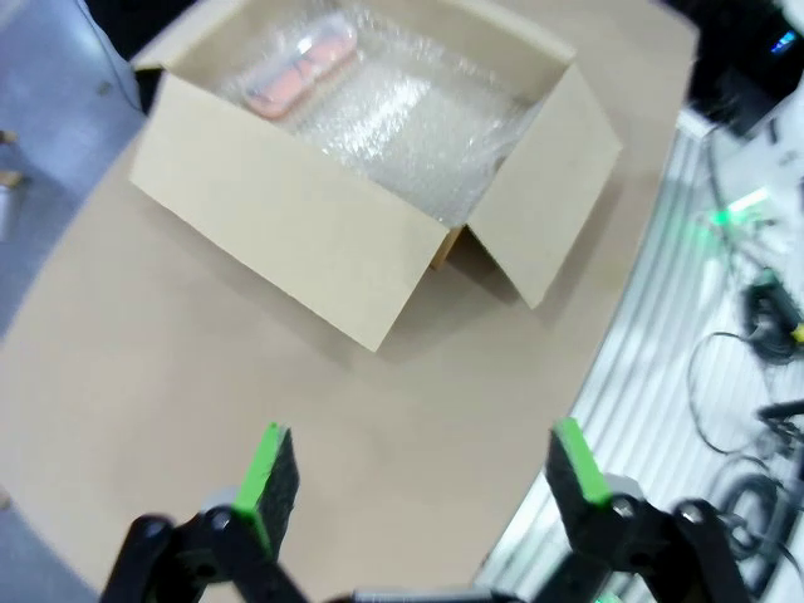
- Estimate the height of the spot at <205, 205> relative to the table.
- 4.2 cm
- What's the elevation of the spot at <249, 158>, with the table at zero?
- 7.9 cm
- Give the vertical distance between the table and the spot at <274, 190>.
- 7.3 cm
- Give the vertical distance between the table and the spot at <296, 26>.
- 2.5 cm
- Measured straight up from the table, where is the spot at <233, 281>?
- 0.0 cm
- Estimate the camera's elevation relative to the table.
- 43.4 cm
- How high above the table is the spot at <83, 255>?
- 0.0 cm
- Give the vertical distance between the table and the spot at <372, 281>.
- 6.2 cm
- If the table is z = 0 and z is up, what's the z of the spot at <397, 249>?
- 8.1 cm
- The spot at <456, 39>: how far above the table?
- 4.4 cm
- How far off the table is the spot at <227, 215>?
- 4.6 cm
